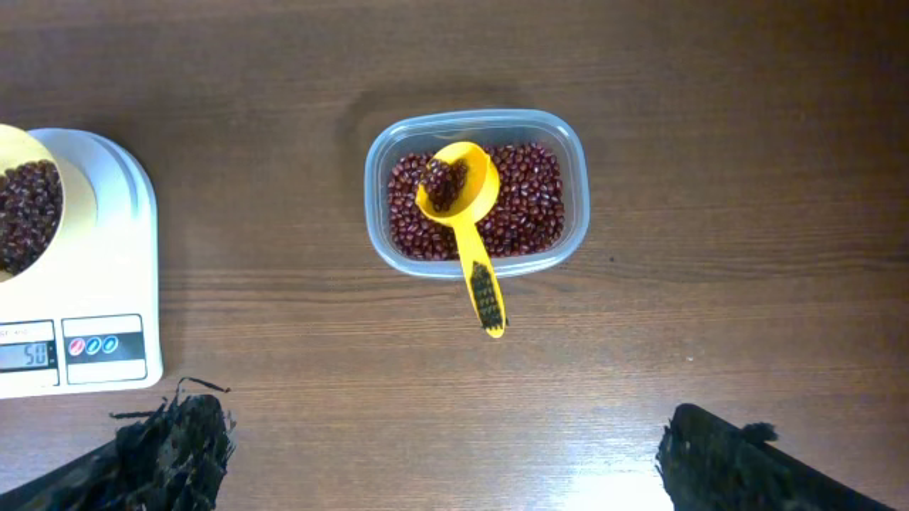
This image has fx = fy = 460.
To center on the scale at [80, 342], the arm must translate left.
To center on the yellow scoop at [475, 200], the arm must translate right.
The remaining forward travel before the fingers are even with the yellow scoop at [475, 200] is 24.5 cm.
Along where the gripper points, the separation between its tips and the scale at [80, 342] is 24.1 cm.
